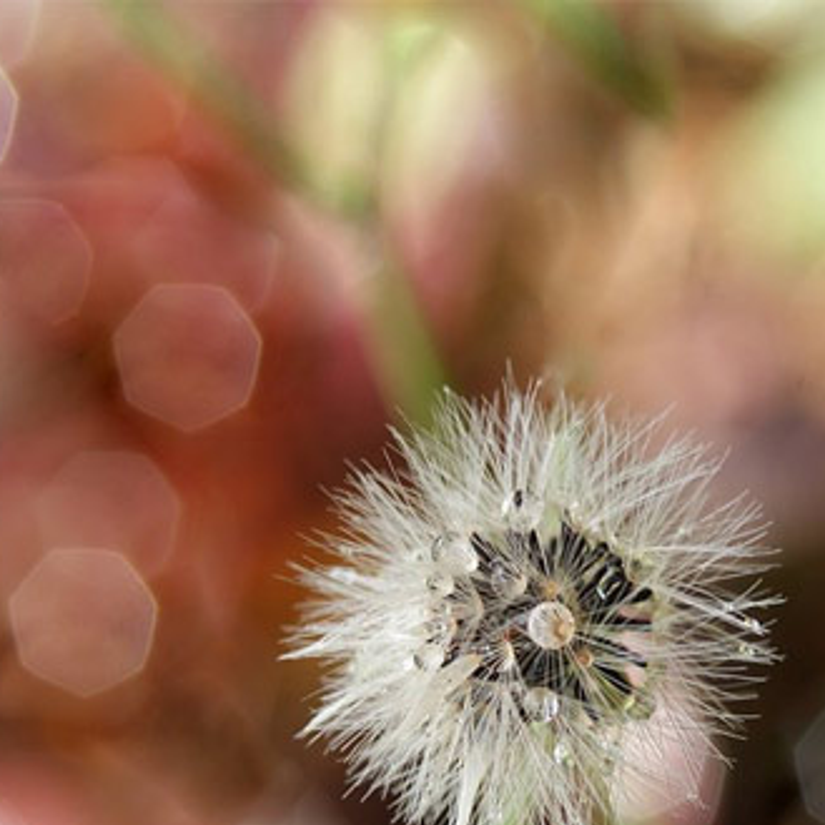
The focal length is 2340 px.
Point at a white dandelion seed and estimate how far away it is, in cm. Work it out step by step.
Pixel: (532, 620)
Edge pixels: (352, 781), (713, 460)
Size in pixels = sqrt((713 - 352)^2 + (781 - 460)^2) = 483 px
Physical size ≈ 2.5 cm
Distance = focal length * physical size / size in pixels = 2340 * 2.5 / 483 = 12.1 cm
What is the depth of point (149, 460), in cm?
16.8
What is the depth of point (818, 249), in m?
0.157
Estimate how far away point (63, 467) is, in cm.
16.8
